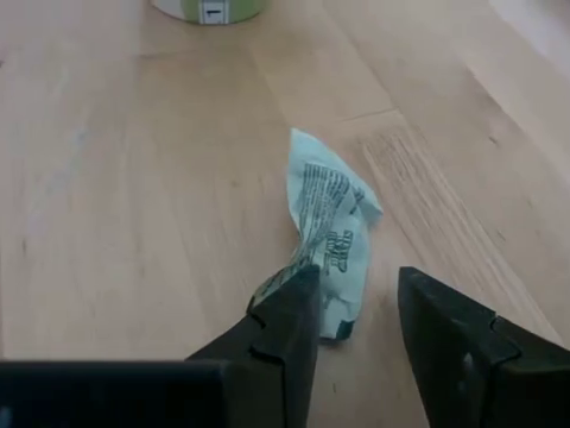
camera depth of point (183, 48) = 13.2 cm.
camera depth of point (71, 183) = 10.4 cm.
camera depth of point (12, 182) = 10.3 cm.
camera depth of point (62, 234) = 9.7 cm.
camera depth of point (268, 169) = 11.2 cm.
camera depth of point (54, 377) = 3.7 cm.
